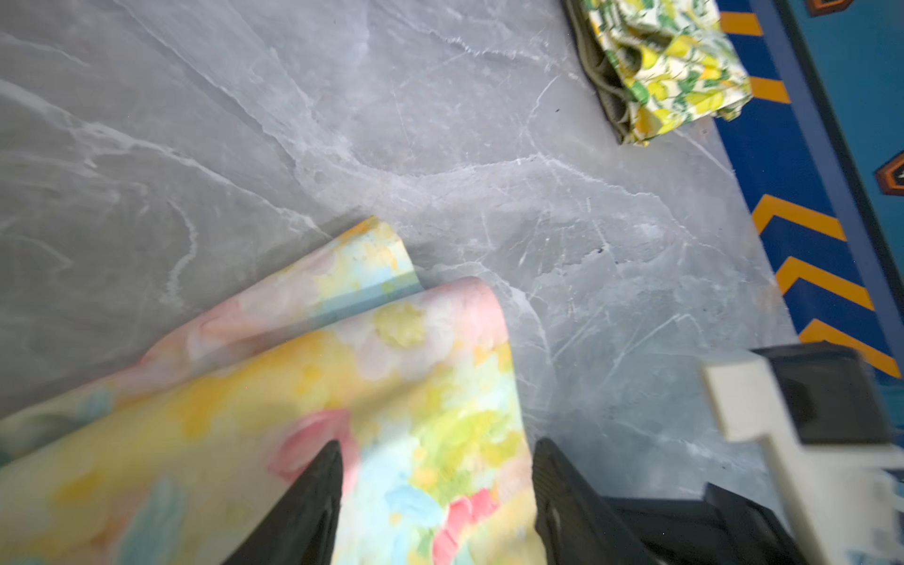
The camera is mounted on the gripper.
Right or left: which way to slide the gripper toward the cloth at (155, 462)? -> Left, no doubt.
